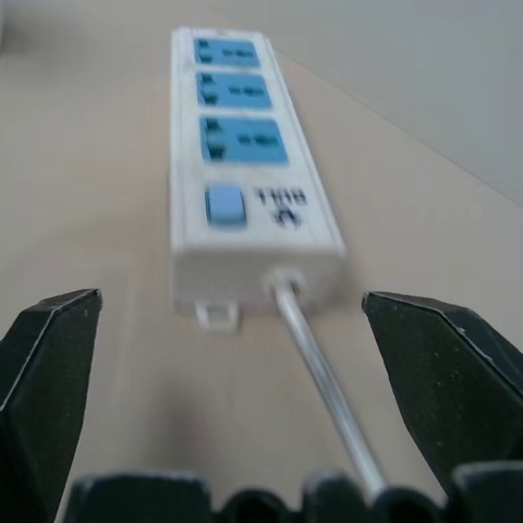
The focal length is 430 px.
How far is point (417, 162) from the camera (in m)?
0.258
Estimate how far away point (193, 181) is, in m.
0.159
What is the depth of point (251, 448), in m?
0.127
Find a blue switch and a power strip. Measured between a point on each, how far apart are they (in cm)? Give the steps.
Blue switch: at (222, 196), depth ≈ 15.1 cm
Power strip: at (254, 226), depth ≈ 14.7 cm
Offset across the image ≈ 1.5 cm
Depth offset = 15.1 - 14.7 = 0.4 cm
Distance = √(offset across the image² + depth offset²) = √(1.5² + 0.4²) = 1.6 cm
